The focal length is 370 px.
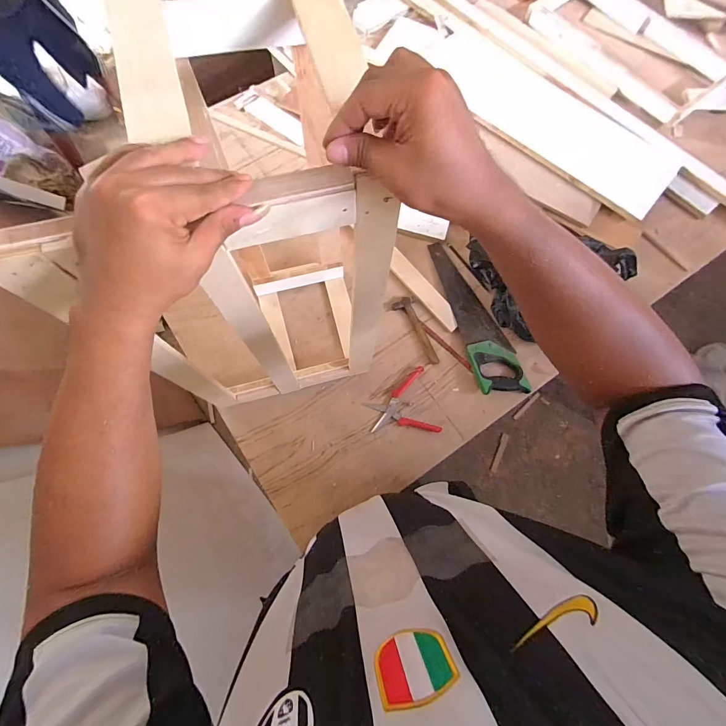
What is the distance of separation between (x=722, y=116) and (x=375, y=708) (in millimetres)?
1742

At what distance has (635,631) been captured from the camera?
0.727 ft

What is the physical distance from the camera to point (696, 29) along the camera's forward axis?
120.2 cm

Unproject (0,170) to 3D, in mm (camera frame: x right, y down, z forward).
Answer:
(-1792, -955, 1813)

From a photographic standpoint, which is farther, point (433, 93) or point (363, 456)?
point (363, 456)

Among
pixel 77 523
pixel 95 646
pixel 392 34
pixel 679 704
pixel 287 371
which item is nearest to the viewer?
pixel 679 704

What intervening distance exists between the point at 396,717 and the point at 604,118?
1.447 m

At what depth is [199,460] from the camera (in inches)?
52.75

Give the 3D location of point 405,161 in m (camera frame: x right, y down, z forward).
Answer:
(0.030, -0.142, 0.259)

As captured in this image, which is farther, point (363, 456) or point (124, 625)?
point (363, 456)

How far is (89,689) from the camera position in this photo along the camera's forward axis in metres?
0.235

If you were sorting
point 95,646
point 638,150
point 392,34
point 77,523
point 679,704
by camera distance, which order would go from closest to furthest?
point 679,704
point 95,646
point 77,523
point 638,150
point 392,34

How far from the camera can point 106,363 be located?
10.79 inches

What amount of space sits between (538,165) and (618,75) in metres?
0.580

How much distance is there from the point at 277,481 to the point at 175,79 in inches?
27.50

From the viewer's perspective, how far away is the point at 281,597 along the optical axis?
0.407 m

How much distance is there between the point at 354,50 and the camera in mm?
340

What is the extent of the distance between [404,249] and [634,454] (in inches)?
32.01

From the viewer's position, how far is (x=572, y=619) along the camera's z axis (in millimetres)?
246

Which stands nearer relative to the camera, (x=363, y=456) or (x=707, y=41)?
(x=363, y=456)

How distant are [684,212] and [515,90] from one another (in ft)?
2.049

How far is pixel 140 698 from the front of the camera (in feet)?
0.781

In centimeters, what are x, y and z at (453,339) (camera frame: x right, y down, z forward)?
(22.4, -5.9, 90.7)
